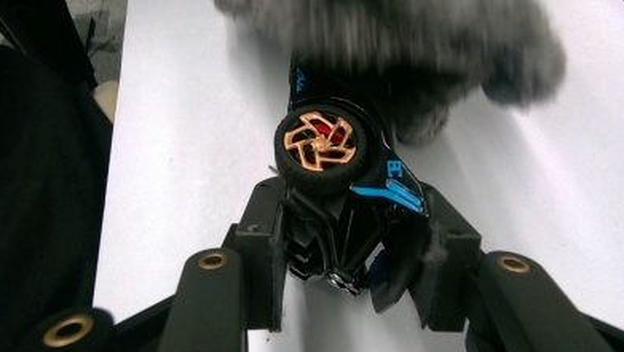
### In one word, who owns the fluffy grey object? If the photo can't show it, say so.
Unknown

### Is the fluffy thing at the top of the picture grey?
Yes, it's grey.

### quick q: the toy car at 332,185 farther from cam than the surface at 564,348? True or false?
True.

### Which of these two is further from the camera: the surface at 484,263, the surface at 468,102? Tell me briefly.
Looks like the surface at 468,102.

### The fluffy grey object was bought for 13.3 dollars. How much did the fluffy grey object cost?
13.3 dollars

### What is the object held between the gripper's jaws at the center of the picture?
A black toy car

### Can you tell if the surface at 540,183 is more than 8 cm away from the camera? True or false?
True.

